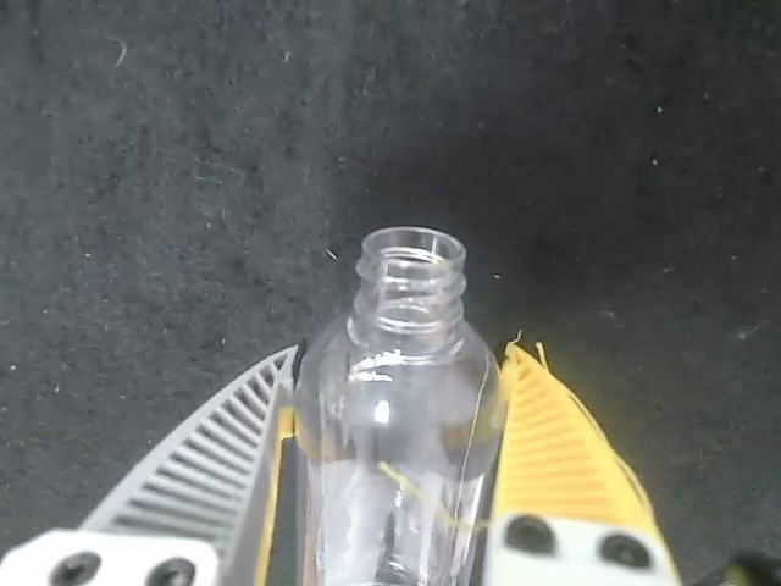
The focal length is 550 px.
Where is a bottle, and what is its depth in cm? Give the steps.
Pixel: (403, 408)
Opposite edges: (295, 406), (505, 406)
Size in the image = 505 − 295 = 210 px
Real size ≈ 4.5 cm
Distance = focal length × real size / size in the image = 550 × 4.5 / 210 = 11.8 cm
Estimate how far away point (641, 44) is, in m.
0.13
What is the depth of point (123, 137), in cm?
13.7
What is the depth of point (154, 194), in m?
0.14
